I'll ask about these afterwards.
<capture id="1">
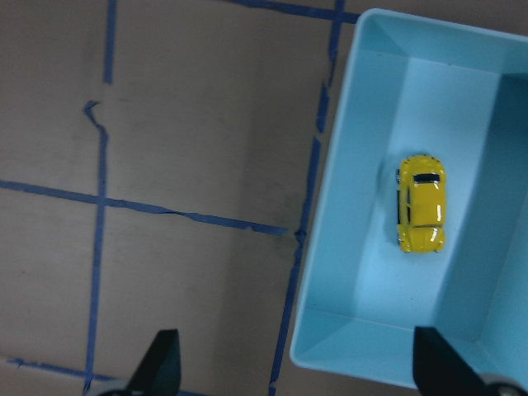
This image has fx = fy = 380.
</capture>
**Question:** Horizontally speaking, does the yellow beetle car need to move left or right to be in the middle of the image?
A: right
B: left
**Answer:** B: left

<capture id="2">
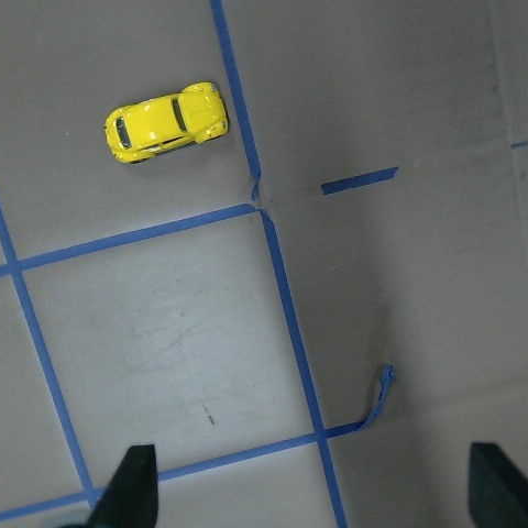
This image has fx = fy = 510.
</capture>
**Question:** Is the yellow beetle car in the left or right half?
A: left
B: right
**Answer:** A: left

